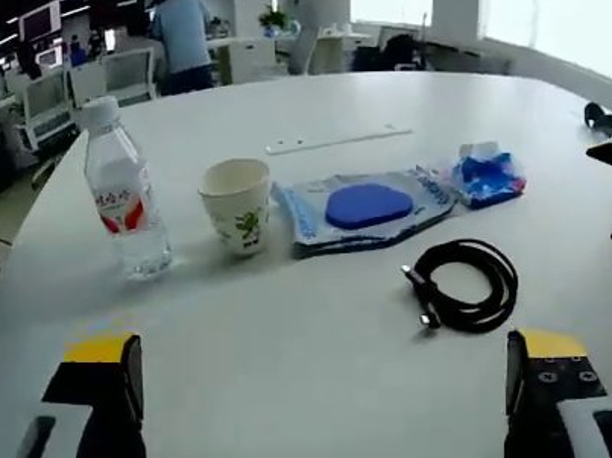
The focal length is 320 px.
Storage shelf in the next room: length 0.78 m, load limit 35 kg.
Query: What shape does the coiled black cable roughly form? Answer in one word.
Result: Circle
Query: Estimate the distance between the camera and the flat white strip at <330, 141>.
Result: Approximately 55.5 cm.
Query: How far away from the viewer does the spot at <302, 40> sit?
Result: Approximately 208.7 cm.
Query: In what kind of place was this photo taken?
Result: It was taken in an office.
Query: Distance of the blue tissue pack at <488, 173> from the lens?
Result: Approximately 42.1 cm.
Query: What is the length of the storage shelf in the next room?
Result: The storage shelf is 0.78 m long.
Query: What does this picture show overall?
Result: Two gripper ends face a white table holding a plastic bottle, a paper cup, wipes-style packaging with a blue lid, a small blue packet, a white strip and a coiled black cable, with an office behind.
